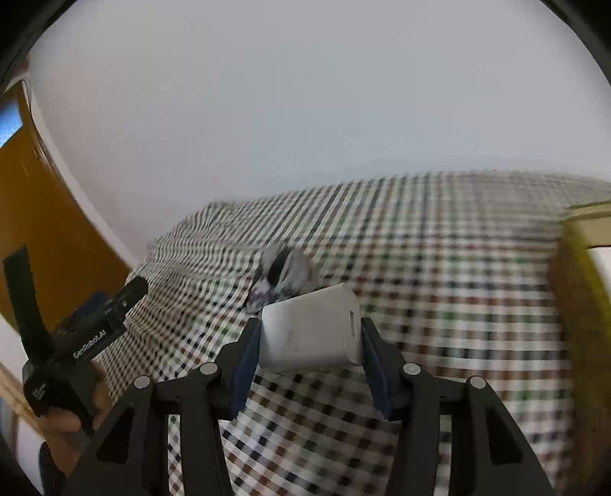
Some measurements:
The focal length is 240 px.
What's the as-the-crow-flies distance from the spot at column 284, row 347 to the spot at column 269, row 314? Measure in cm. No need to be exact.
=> Looks like 2 cm.
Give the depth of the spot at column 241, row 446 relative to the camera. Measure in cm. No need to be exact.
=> Roughly 13 cm from the viewpoint.
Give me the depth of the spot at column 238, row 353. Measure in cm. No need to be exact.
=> 8 cm or so.
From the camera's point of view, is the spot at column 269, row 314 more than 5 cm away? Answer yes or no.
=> Yes
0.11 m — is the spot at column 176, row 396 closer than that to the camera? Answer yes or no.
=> Yes
